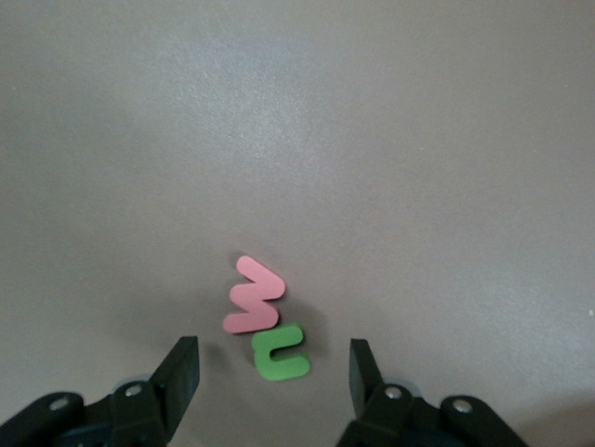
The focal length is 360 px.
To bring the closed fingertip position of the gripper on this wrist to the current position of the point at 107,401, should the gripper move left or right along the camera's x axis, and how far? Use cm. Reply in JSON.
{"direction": "left", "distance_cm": 5.1}

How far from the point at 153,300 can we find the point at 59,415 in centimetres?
7.5

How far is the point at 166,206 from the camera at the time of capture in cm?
17.5

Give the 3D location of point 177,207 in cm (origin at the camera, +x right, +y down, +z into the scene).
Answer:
(-6.0, -0.9, 17.5)

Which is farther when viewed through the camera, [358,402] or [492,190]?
[492,190]

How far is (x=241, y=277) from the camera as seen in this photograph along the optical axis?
0.570ft

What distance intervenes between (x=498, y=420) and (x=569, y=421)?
0.11 meters

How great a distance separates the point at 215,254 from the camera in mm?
174

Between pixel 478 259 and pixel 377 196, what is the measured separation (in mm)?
58

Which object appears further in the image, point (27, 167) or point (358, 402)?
point (27, 167)

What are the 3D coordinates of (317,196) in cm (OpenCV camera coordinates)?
(0.9, -1.4, 17.6)

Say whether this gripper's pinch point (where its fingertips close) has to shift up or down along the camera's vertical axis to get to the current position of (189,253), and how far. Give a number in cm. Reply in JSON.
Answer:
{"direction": "up", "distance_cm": 4.6}

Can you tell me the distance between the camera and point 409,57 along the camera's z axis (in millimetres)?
179

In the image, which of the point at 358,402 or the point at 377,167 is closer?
the point at 358,402

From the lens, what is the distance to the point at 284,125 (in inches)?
6.97

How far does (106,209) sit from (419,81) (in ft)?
0.55

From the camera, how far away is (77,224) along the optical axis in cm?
17.4

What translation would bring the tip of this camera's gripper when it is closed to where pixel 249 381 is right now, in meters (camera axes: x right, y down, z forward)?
(-0.013, 0.015, 0.009)

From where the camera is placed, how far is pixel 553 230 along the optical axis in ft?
0.58

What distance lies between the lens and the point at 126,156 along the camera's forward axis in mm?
175

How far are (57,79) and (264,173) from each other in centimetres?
11.3

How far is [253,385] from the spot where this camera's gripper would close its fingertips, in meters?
0.02

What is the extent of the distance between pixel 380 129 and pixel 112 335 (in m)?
0.16

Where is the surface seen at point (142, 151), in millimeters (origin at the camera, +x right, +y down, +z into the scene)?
(-77, -36, 176)

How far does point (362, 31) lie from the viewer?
179 millimetres
